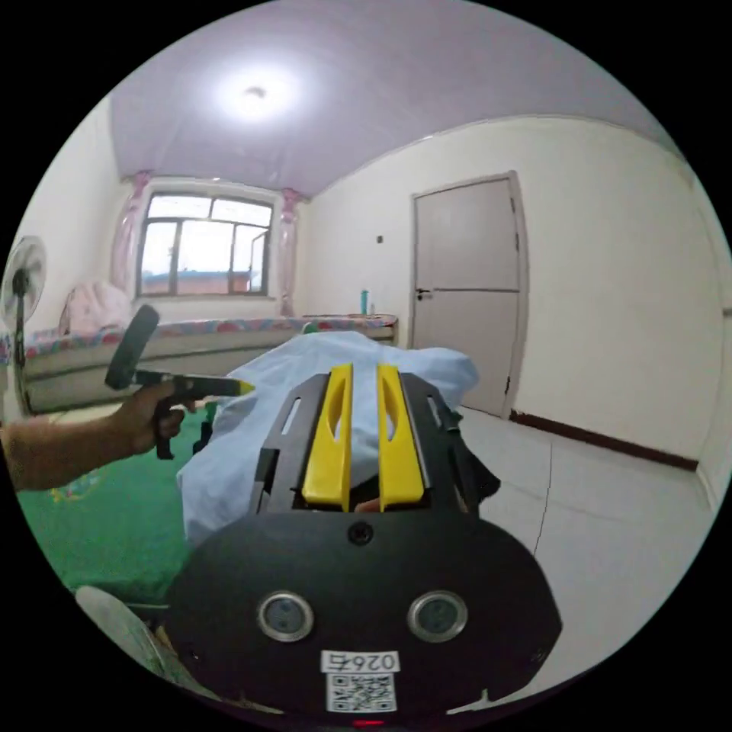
Report the depth value at point x=478, y=534. Tell me briefly. It's 4.2 centimetres away.
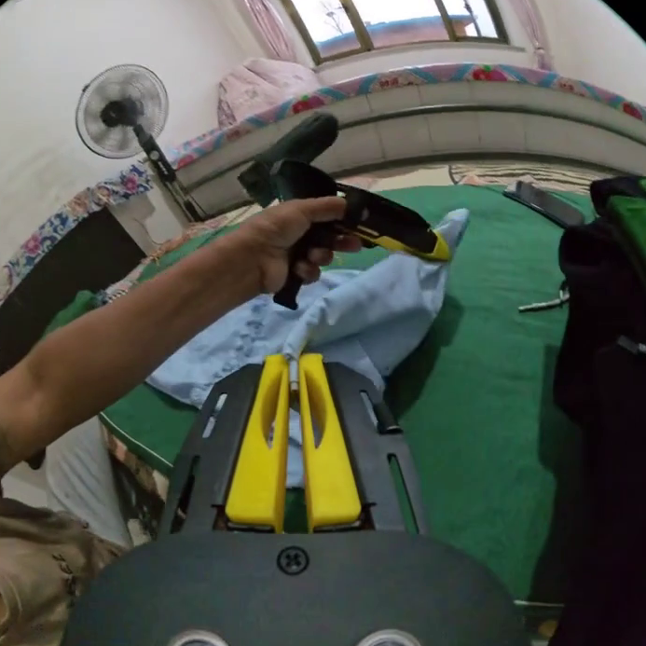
Report the depth value at point x=116, y=165. Tell me briefly. It's 130.9 centimetres away.
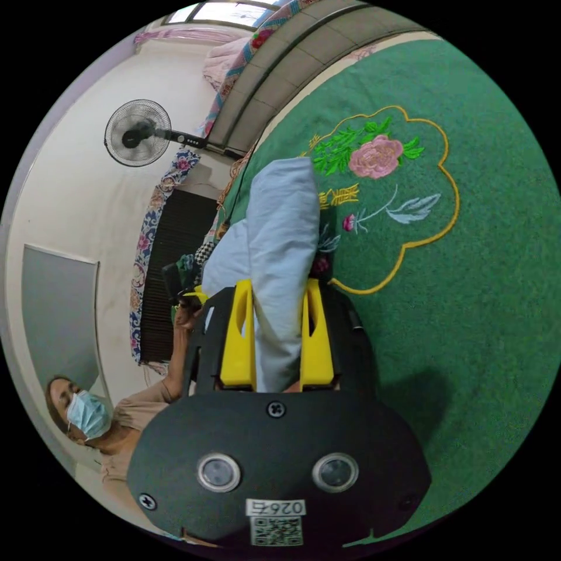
Report the depth value at point x=353, y=179. Tell me briefly. It's 16.9 centimetres away.
